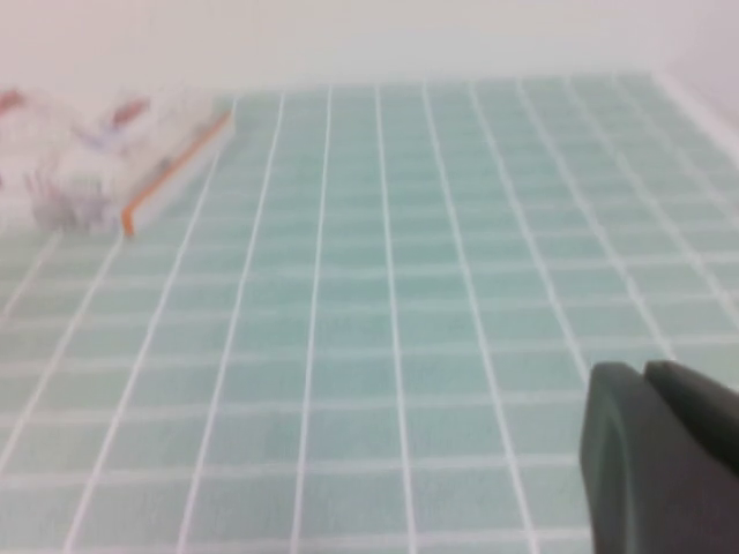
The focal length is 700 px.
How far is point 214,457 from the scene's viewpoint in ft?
1.071

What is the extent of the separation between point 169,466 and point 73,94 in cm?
44.7

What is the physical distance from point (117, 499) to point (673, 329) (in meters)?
0.297

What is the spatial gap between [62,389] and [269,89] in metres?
0.473

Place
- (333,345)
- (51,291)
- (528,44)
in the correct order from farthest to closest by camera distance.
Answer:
1. (528,44)
2. (51,291)
3. (333,345)

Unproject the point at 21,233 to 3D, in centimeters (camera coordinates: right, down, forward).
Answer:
(-24.9, -3.8, 51.7)

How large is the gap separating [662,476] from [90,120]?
1.951 ft

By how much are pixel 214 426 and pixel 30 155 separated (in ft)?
1.056

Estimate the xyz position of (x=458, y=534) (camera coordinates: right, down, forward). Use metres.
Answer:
(0.040, 0.102, 0.285)

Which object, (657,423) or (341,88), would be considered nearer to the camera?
(657,423)

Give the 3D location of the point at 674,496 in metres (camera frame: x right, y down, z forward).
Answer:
(0.036, 0.024, 0.080)

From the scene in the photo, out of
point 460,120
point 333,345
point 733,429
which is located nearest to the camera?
point 733,429

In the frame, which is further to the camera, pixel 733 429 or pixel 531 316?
pixel 531 316

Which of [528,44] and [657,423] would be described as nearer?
[657,423]

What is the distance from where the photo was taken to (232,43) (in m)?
0.732

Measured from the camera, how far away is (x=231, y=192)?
1.825 feet

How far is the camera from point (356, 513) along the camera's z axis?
29.6 centimetres

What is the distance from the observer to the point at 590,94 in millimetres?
692

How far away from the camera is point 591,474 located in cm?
11.2

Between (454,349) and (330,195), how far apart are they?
0.679ft

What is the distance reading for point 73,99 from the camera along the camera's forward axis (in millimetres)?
630

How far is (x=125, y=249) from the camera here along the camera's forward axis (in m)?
0.490

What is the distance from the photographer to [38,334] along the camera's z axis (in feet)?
1.356
